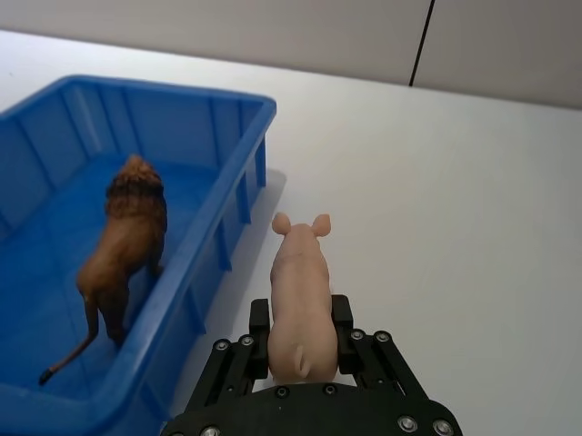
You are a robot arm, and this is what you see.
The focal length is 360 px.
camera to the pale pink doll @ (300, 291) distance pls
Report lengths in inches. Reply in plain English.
Close to 6.1 inches.

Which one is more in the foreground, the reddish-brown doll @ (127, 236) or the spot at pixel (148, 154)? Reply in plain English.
That's the reddish-brown doll @ (127, 236).

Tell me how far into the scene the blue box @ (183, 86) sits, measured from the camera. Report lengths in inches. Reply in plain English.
The blue box @ (183, 86) sits about 11.1 inches away.

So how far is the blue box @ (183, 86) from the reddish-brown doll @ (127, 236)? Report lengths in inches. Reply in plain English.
approx 5.9 inches

